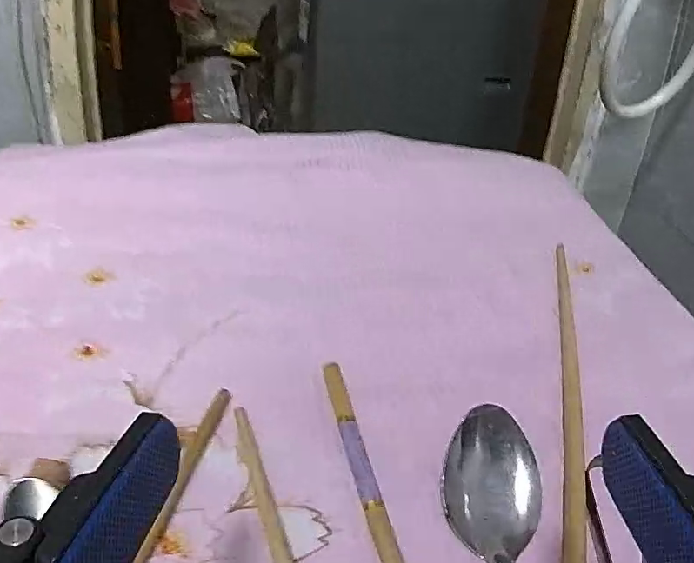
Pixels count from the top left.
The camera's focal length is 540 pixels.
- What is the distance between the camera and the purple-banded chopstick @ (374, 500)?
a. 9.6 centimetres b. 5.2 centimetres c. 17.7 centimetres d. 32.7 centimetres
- c
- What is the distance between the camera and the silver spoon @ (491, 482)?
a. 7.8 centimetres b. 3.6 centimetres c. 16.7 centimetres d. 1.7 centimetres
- c
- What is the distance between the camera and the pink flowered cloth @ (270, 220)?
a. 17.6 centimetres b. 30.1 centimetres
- b
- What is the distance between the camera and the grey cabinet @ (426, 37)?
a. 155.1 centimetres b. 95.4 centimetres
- b
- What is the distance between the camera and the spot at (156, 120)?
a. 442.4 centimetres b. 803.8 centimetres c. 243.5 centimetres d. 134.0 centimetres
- d
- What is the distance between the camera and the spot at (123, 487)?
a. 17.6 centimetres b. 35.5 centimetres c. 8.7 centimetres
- c
